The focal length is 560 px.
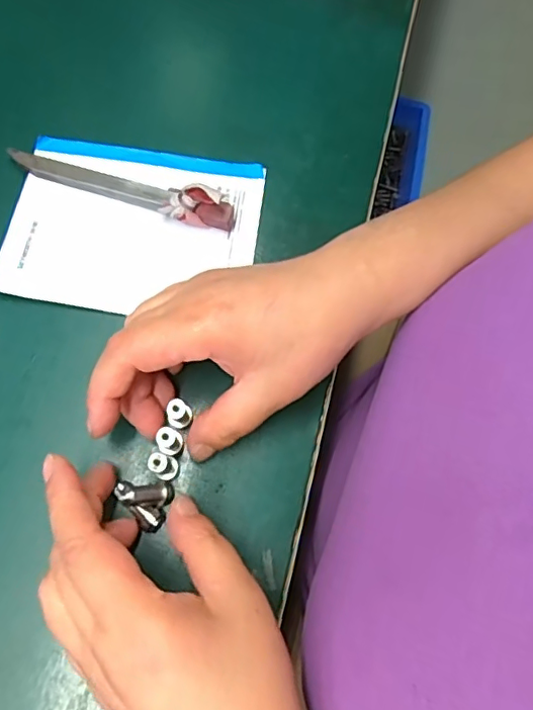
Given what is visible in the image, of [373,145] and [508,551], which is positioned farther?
[373,145]

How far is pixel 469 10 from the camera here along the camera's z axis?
55.65 inches

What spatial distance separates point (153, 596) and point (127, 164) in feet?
0.775

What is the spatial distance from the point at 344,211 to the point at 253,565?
0.197 meters

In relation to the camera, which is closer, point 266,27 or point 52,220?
point 52,220

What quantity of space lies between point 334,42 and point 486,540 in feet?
1.019

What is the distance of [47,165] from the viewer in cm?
30.9

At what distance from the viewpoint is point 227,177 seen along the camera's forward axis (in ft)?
1.067

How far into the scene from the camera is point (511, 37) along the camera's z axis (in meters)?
1.498

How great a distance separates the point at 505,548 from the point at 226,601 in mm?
103

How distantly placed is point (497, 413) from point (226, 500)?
5.22 inches

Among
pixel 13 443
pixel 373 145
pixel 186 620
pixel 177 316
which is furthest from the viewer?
pixel 373 145

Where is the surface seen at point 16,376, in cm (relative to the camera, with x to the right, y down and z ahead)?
(-13.0, 1.1, 28.5)

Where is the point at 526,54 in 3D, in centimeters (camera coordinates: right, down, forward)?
(71.0, -83.0, 154.4)

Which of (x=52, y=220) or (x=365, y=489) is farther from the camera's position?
(x=52, y=220)

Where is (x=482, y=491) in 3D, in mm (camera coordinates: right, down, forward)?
(73, 46, 204)

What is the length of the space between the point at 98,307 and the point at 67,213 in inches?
2.46

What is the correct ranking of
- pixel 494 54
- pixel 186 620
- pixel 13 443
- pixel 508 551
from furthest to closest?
pixel 494 54
pixel 13 443
pixel 186 620
pixel 508 551

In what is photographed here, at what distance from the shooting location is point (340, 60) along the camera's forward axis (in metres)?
0.352

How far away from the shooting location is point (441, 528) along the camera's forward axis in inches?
8.24

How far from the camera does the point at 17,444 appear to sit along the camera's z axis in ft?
0.935

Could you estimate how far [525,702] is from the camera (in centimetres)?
17.2

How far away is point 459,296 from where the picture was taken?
0.252 meters
